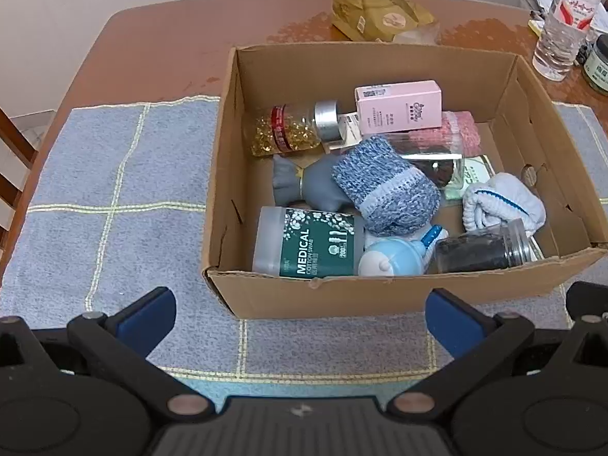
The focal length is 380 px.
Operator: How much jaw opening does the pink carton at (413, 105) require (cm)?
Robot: 4.2 centimeters.
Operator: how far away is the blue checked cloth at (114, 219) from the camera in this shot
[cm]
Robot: 32.6 centimeters.
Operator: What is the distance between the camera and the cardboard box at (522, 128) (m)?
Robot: 0.320 meters.
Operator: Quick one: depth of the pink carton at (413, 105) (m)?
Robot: 0.317 meters.
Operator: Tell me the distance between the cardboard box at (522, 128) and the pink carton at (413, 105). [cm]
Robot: 11.5 centimeters.
